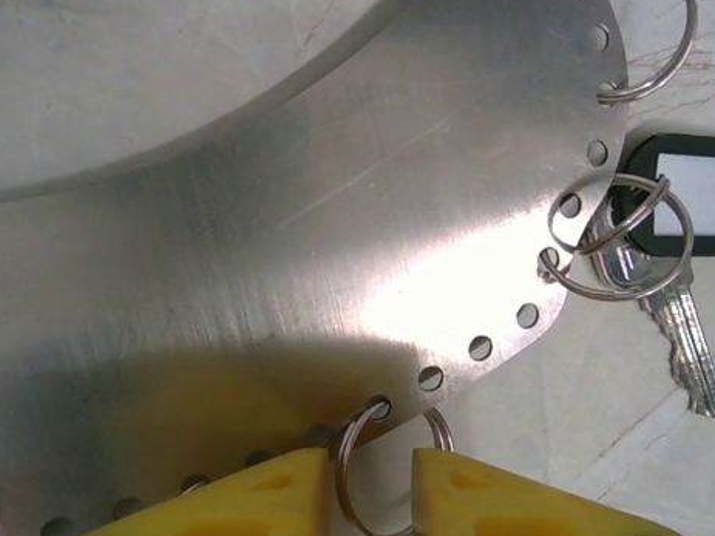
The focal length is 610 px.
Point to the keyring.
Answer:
(345, 476)

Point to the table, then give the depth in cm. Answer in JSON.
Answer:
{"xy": [65, 3], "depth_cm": 7.9}

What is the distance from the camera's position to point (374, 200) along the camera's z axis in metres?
0.093

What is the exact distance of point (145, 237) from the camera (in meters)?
0.085

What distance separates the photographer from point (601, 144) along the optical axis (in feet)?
0.340

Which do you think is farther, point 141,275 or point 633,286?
point 633,286

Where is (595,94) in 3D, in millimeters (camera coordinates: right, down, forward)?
(41, -30, 102)

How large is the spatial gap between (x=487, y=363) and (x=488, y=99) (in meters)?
0.044

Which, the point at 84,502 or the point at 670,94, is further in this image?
the point at 670,94

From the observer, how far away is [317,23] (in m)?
0.088

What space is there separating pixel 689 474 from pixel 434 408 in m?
0.059

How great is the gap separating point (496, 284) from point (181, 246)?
0.165ft

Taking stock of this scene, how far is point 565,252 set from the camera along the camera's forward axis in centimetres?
10.4

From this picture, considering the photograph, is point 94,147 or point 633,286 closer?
point 94,147

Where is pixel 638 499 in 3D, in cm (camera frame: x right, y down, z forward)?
(5.4, 4.4, 11.6)

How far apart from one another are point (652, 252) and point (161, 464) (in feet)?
0.290

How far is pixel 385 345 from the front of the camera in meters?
0.096

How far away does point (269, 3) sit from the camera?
3.37 inches

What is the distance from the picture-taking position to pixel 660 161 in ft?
0.345
